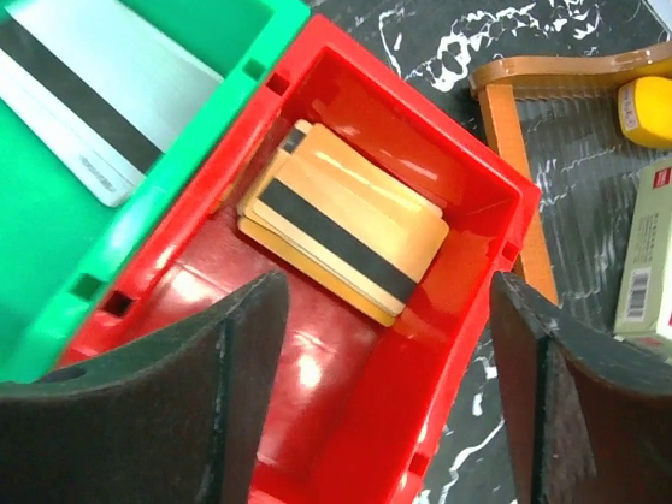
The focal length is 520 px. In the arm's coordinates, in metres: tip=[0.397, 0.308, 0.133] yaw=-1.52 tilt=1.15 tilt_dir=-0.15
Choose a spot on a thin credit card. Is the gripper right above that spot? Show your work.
Thin credit card: pixel (112, 82)
Where the gripper would land: (300, 308)
Error right in the image ≈ -0.088 m
Error up in the image ≈ 0.094 m
Image right, in the arm's axes = (cos(yaw), sin(yaw)) = (cos(-1.52), sin(-1.52)) = (0.051, -0.999)
Image up, in the arm's axes = (-sin(yaw), cos(yaw)) = (0.999, 0.051)
Move = error right × image right + error up × image up = -0.088 × (0.051, -0.999) + 0.094 × (0.999, 0.051) = (0.089, 0.093) m
Goal = tip + move = (0.397, 0.308) + (0.089, 0.093) = (0.486, 0.401) m
Length of the move = √(0.089² + 0.093²) = 0.129 m
Lined up (within 0.02 m)? 0.129 ≥ 0.02, so no
